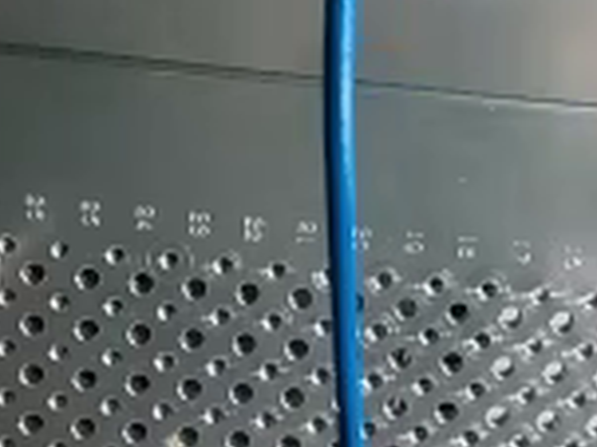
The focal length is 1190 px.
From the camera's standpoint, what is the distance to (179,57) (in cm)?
43.4

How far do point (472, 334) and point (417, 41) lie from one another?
0.362 ft

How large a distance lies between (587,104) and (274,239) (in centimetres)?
12.4

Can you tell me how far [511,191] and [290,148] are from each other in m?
0.083

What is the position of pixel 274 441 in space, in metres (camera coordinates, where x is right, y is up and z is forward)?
(-0.010, -0.085, 0.462)

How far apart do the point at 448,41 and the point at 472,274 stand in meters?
0.085

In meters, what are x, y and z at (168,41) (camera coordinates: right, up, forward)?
(-0.046, 0.063, 0.433)

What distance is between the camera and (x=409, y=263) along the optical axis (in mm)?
444

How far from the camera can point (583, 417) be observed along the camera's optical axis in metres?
0.452

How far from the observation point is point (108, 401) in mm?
463

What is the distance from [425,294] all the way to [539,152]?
6.7 centimetres

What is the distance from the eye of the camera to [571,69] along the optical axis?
42.7cm

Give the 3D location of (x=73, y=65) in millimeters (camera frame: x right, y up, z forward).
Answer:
(-79, 55, 437)

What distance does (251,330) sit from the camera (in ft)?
1.485

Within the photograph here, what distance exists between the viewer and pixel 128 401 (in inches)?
18.13

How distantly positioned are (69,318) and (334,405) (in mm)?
106

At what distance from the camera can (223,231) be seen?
1.463 feet

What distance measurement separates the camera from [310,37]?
43.0 centimetres
